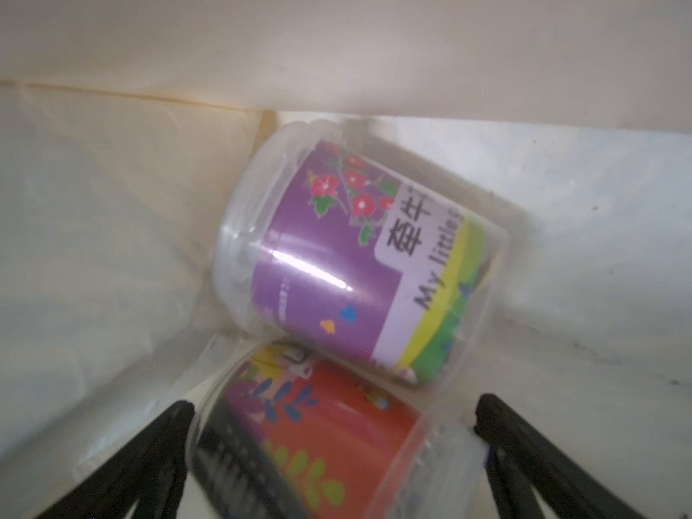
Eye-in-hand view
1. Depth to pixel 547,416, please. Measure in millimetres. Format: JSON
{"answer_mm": 119}
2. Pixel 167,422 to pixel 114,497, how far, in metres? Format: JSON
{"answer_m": 0.020}
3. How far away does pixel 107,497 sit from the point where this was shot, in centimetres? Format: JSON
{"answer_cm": 6.1}
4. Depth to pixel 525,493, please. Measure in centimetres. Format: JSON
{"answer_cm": 8.3}
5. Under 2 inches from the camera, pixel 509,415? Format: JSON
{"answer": false}
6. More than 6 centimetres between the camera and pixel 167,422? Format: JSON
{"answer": true}
